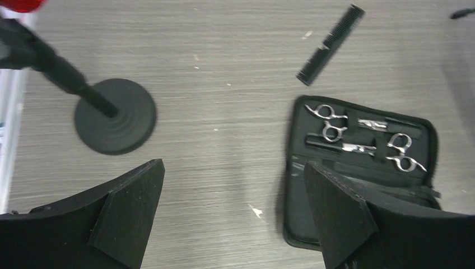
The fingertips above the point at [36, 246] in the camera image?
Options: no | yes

yes

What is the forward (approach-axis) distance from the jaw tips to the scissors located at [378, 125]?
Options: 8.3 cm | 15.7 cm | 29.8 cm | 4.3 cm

15.7 cm

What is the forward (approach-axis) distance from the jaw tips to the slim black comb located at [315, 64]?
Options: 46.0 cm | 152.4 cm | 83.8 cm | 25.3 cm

25.3 cm

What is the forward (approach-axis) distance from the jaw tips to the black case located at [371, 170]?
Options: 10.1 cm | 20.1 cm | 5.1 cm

10.1 cm

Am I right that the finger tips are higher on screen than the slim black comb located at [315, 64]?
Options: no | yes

no

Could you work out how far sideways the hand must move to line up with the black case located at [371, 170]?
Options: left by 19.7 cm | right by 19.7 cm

right by 19.7 cm

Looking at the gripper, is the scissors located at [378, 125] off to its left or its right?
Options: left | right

right

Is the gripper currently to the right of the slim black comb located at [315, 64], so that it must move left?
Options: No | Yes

No

